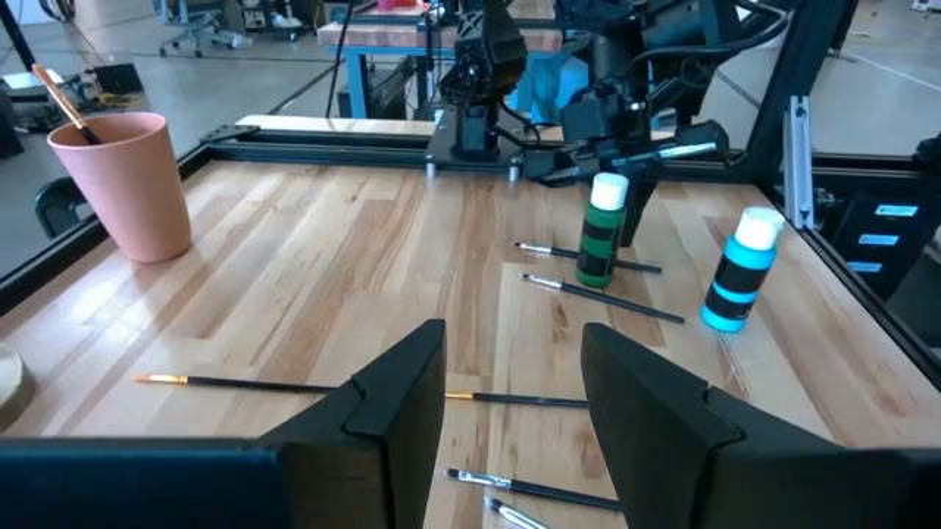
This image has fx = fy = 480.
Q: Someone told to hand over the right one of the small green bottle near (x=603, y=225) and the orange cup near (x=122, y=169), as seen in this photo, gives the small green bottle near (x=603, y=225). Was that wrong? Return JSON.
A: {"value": "no"}
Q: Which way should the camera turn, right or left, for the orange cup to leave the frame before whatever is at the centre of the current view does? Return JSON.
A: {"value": "right"}
